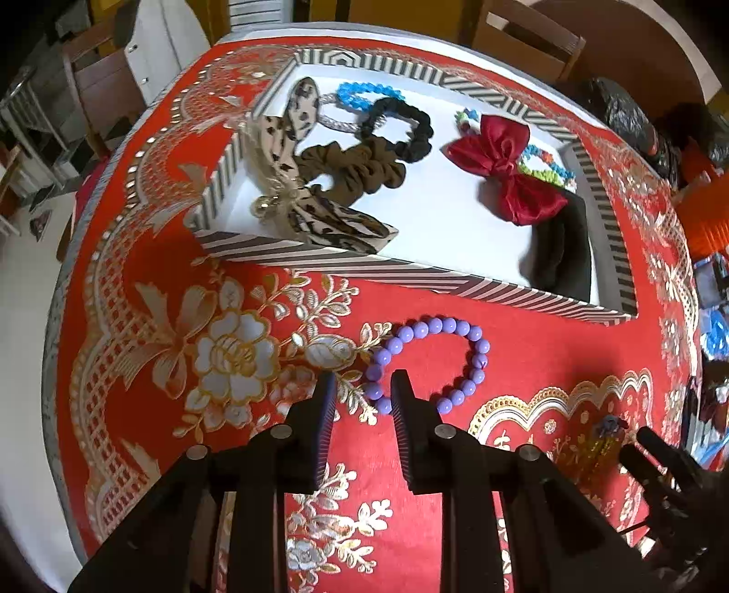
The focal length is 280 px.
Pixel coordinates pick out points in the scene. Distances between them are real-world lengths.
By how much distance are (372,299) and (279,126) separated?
0.411 feet

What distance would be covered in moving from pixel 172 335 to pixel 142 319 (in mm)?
28

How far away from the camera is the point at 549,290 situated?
0.167 meters

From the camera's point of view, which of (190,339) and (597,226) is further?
(597,226)

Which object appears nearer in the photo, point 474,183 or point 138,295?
point 138,295

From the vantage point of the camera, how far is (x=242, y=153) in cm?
14.9

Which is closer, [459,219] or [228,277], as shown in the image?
[228,277]

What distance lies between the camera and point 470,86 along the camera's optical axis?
0.207 m

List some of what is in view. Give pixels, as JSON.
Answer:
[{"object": "purple bead bracelet", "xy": [474, 361]}]

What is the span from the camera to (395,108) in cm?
19.1

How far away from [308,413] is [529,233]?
0.209 m

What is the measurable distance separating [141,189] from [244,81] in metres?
0.164

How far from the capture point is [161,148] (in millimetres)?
171

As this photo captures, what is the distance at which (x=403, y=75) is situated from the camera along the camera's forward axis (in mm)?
208

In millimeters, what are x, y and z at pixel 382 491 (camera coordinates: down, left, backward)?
(104, -10, -132)

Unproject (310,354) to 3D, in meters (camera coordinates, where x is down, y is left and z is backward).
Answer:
(0.026, 0.029, -0.148)

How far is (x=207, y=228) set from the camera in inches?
5.22

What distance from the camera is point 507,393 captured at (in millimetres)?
158
